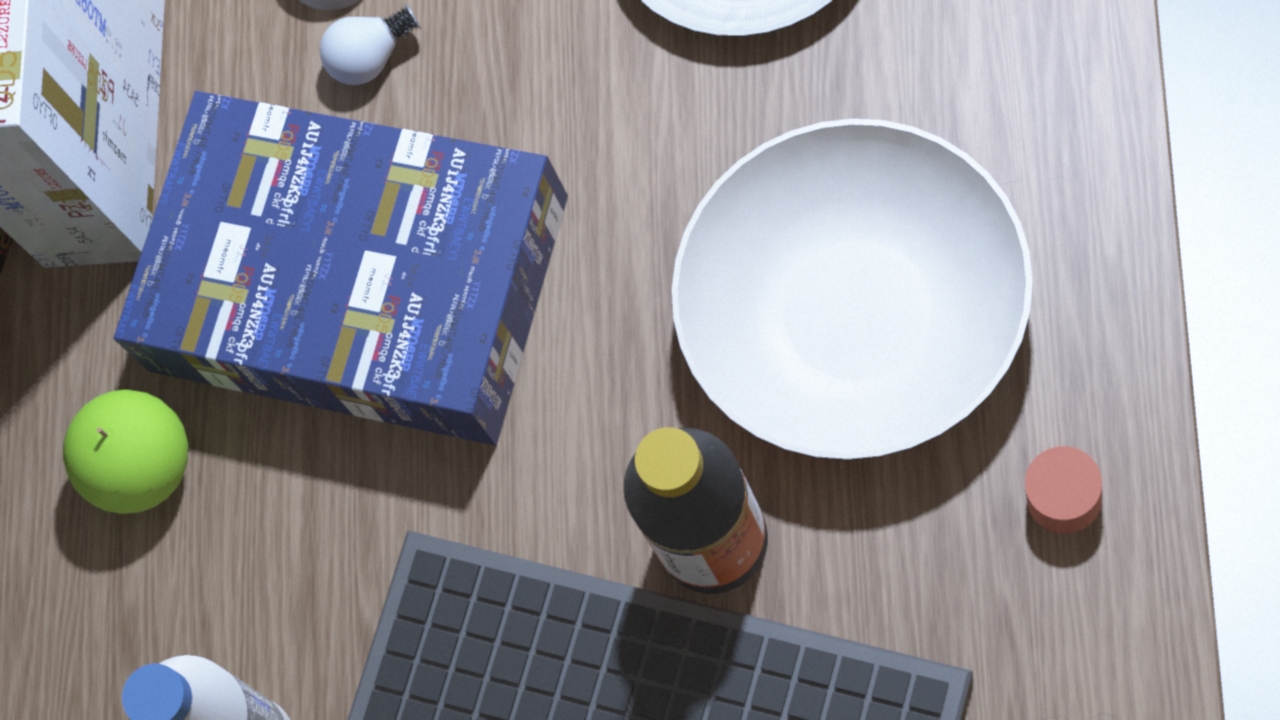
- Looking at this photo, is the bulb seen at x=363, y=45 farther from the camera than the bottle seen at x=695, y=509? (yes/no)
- yes
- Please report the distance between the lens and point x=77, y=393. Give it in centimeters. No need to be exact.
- about 148 cm
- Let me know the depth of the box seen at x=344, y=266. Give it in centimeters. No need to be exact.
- about 141 cm
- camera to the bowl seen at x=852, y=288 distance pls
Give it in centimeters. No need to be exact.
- about 142 cm
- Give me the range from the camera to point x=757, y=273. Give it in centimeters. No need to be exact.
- about 142 cm
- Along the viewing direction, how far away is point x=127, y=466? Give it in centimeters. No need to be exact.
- about 140 cm
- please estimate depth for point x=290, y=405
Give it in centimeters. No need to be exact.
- about 145 cm
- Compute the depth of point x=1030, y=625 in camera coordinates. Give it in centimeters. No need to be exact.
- about 135 cm
